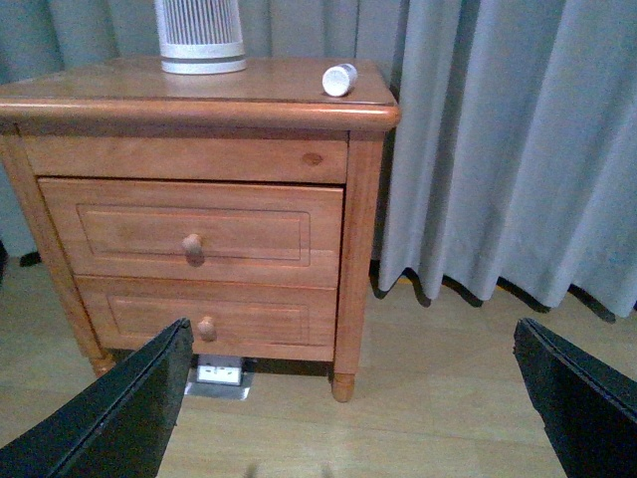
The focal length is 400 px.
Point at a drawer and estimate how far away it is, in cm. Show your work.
Pixel: (262, 234)
Edge pixels: (56, 226), (339, 237)
Apparent span = √((339 − 56)² + (237 − 226)²) = 283 px
True span ≈ 38.0 cm
Distance from the camera = focal length × true span ÷ apparent span = 400 × 38.0 ÷ 283 = 53.7 cm
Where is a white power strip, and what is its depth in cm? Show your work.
Pixel: (215, 368)
Edge pixels: (197, 367), (242, 371)
Apparent span = √((242 − 197)² + (371 − 367)²) = 45 px
True span ≈ 8.3 cm
Distance from the camera = focal length × true span ÷ apparent span = 400 × 8.3 ÷ 45 = 73.8 cm
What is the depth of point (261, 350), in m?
0.633
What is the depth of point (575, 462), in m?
0.081
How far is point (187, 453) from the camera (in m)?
0.614
